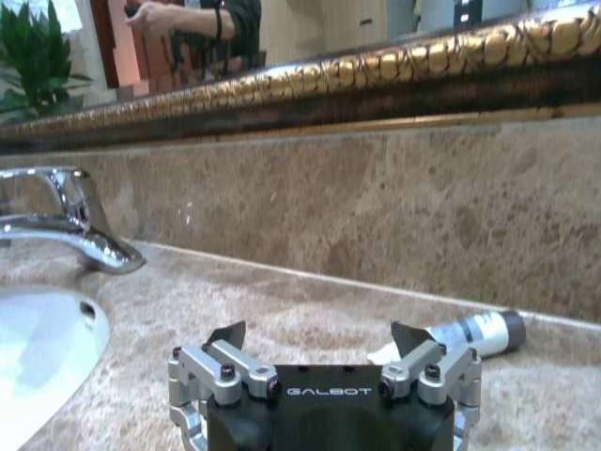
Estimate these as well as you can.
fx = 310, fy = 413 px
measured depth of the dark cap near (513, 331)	0.22 meters
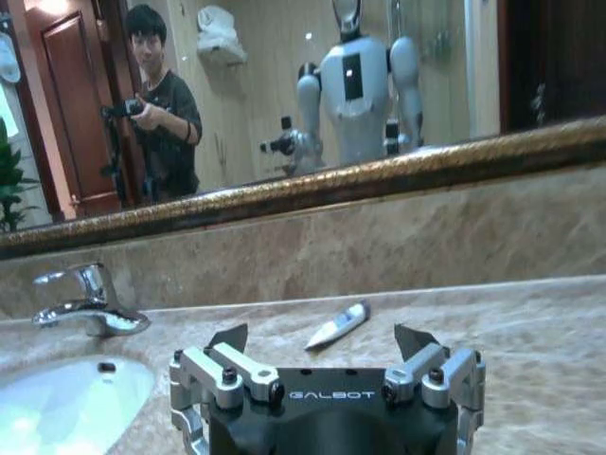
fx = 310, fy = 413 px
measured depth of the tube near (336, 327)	0.46 meters
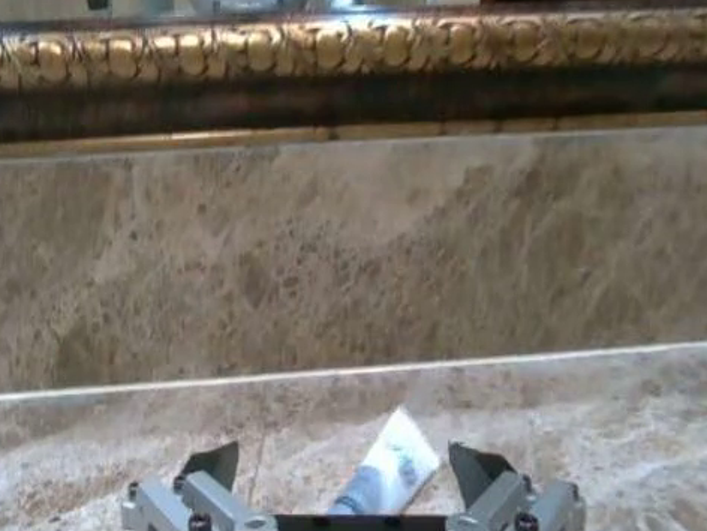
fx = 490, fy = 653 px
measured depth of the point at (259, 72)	0.29 meters
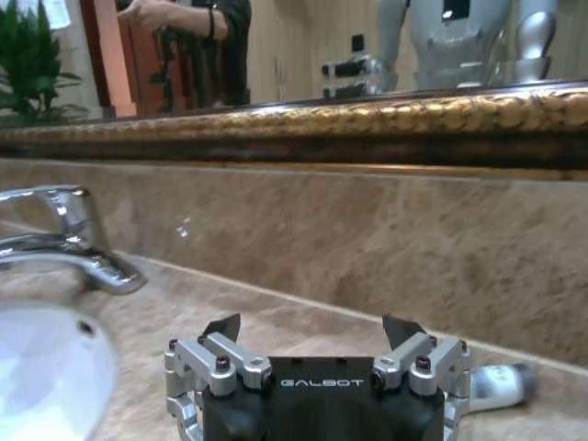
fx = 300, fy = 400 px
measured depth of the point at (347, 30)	2.56 meters
